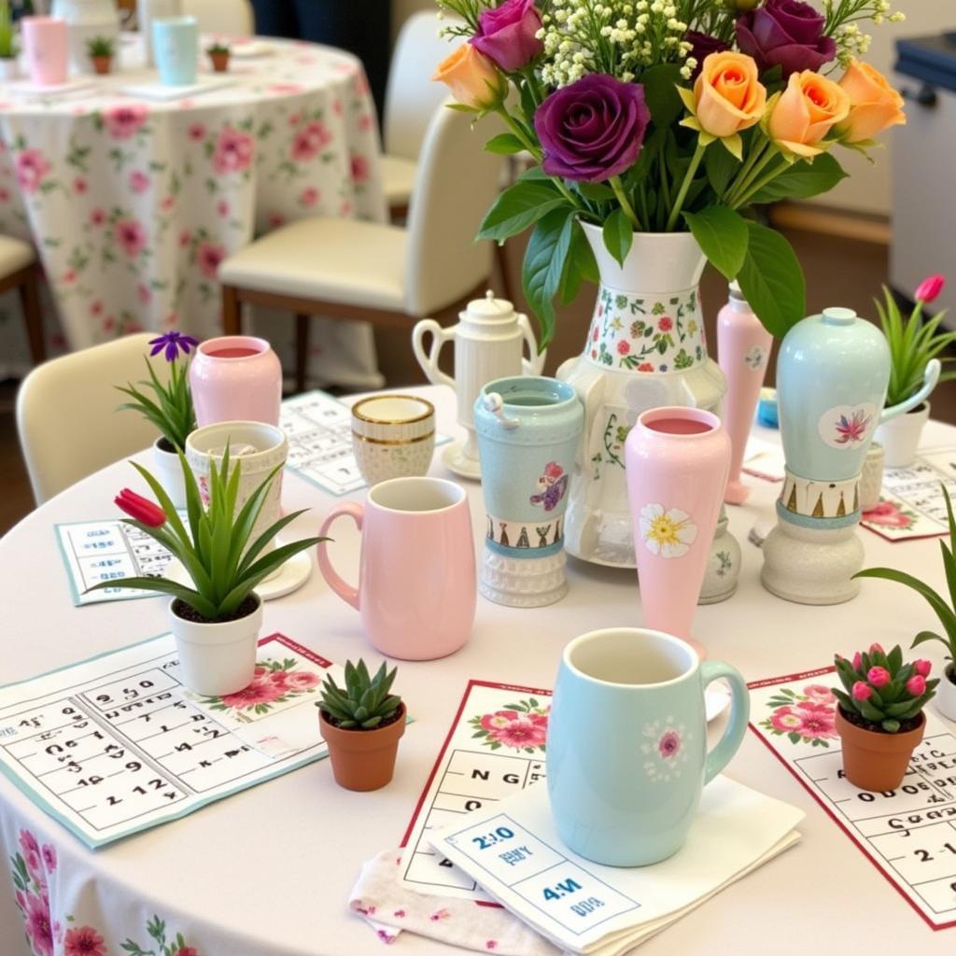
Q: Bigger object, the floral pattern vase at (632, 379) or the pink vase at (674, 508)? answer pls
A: the floral pattern vase
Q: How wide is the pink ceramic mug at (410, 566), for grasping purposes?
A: 0.3 ft
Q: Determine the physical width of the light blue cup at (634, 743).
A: 0.3 ft
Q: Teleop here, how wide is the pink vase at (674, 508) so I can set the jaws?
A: 0.2 ft
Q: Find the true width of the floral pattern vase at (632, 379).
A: 0.4 ft
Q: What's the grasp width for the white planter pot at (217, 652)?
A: 0.2 ft
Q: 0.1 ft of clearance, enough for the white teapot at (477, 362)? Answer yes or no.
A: no
